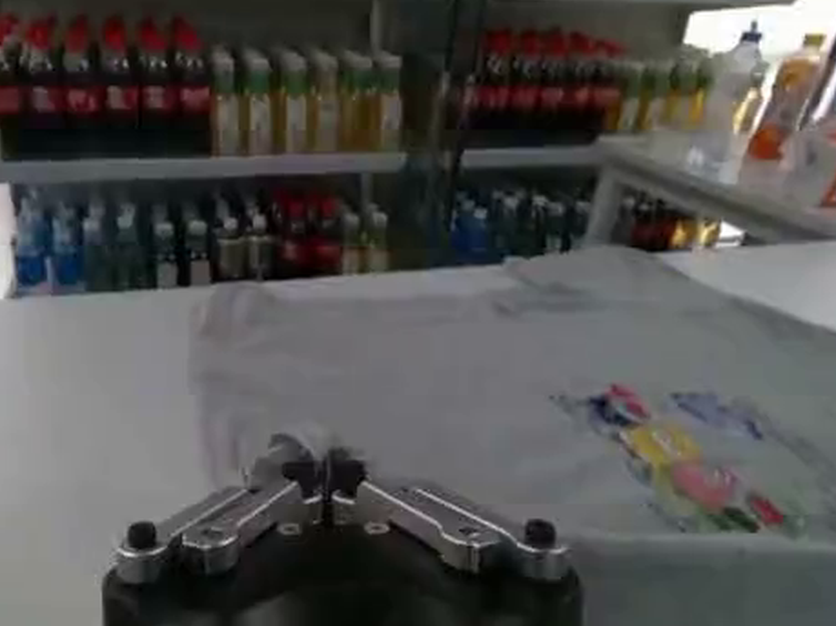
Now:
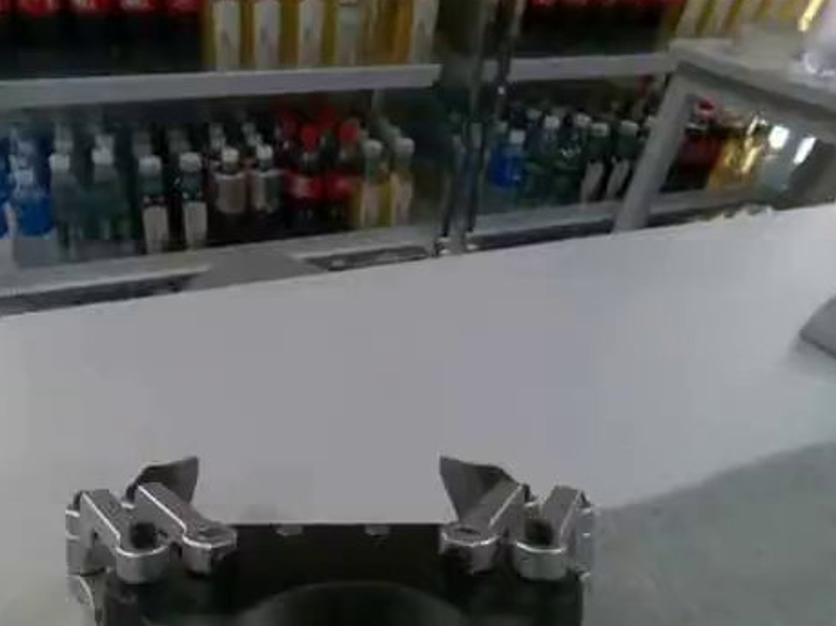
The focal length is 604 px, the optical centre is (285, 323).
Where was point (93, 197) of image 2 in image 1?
[117, 254]
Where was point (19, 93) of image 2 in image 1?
[63, 171]
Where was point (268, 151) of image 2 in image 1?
[262, 220]
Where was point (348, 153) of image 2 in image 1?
[330, 224]
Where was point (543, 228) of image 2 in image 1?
hidden
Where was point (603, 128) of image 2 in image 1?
[559, 208]
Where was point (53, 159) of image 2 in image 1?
[87, 222]
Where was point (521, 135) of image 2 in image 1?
[484, 212]
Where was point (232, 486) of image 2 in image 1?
[146, 380]
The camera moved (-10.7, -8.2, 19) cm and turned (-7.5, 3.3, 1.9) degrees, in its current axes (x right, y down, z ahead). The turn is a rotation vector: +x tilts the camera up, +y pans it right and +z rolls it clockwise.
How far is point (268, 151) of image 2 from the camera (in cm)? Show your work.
In image 1: (262, 220)
Lens distortion: small
Without the rotation = (262, 220) rotated by (7.5, -3.3, -1.9) degrees = (221, 137)
Parallax in x = 221 - 268 = -47 px
Pixels from centre = 221 - 285 = -64 px
Depth = (focal length * move right - pixels from centre * move ahead) / parallax = (604 * (-10.7) - (-64) * 19) / (-47) = (-6462.8 - (-1216)) / (-47) = -5246.8 / (-47) = 111.6 cm
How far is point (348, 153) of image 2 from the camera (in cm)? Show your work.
In image 1: (330, 224)
Lens distortion: small
Without the rotation = (330, 224) rotated by (7.5, -3.3, -1.9) degrees = (291, 140)
Parallax in x = 291 - 348 = -57 px
Pixels from centre = 291 - 285 = 6 px
Depth = (focal length * move right - pixels from centre * move ahead) / parallax = (604 * (-10.7) - 6 * 19) / (-57) = (-6462.8 - 114) / (-57) = -6576.8 / (-57) = 115.4 cm
